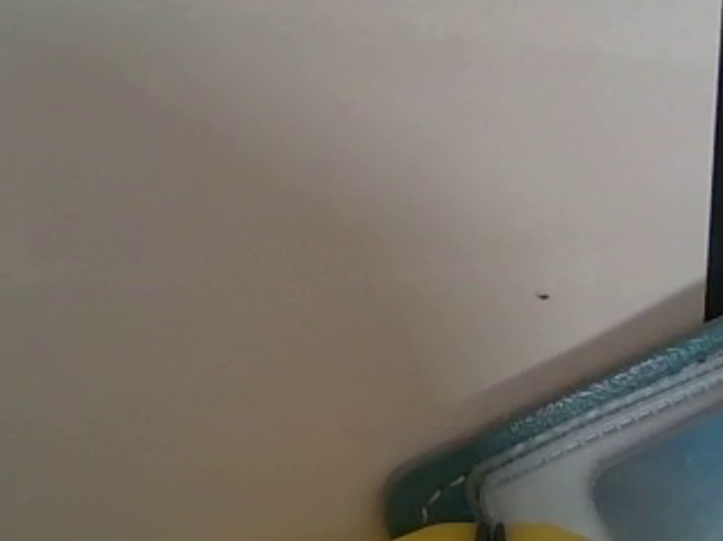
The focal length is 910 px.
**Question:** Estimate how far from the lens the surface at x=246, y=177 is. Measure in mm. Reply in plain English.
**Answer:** Close to 90 millimeters.

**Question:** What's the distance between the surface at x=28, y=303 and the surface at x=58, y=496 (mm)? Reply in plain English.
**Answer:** Approximately 18 millimeters.

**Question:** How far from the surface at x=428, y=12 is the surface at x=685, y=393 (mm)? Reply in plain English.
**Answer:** Around 49 millimeters, point to point.

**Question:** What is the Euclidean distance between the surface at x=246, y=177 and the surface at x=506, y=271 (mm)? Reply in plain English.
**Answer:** approx 28 millimeters

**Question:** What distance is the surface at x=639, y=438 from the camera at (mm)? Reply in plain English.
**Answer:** That's 95 millimeters.

